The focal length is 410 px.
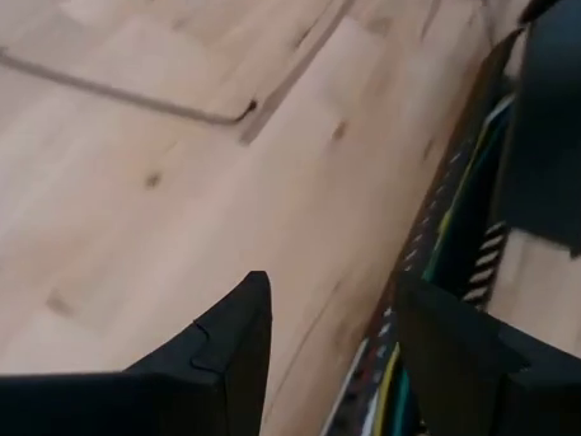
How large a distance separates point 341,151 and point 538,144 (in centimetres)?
13.3

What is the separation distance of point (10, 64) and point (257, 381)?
0.303 metres

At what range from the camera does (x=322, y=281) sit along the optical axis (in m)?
0.278

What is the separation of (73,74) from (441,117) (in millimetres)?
291

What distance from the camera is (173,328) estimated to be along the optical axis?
24.6cm

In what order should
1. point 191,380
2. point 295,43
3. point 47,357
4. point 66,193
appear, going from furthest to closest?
point 295,43 > point 66,193 > point 47,357 > point 191,380

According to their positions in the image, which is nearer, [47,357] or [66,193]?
[47,357]

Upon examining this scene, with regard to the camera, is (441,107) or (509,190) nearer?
(509,190)

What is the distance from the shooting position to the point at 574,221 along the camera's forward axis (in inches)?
8.80

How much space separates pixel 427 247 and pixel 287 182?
108 millimetres

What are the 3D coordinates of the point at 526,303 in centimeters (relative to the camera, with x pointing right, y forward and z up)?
(18.1, 30.9, -6.5)

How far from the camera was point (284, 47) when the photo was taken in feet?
1.116

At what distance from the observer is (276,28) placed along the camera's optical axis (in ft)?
1.134

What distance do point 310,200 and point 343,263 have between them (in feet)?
0.168

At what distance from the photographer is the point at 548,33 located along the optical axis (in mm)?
281

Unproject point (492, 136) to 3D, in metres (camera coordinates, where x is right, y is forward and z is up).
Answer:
(0.163, 0.328, 0.066)

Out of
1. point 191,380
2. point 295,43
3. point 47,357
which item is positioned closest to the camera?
point 191,380

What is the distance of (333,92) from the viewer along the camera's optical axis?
336 millimetres

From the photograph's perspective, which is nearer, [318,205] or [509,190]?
[509,190]

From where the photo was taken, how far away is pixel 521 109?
0.823 ft

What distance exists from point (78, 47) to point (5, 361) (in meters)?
0.213

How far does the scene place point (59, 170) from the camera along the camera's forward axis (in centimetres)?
26.3

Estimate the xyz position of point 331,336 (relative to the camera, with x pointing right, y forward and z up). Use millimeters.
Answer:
(26, 266, -77)
